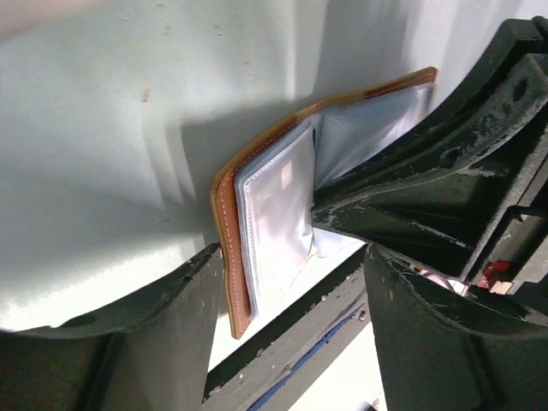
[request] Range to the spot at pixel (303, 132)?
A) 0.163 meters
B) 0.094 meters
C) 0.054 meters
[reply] A)
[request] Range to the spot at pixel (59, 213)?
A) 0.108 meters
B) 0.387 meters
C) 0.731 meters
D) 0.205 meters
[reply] A)
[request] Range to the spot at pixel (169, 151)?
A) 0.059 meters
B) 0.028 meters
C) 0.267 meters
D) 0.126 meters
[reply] D)
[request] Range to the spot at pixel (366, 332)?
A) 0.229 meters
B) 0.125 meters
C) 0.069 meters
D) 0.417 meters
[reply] D)
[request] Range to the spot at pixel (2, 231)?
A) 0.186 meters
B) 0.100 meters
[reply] B)
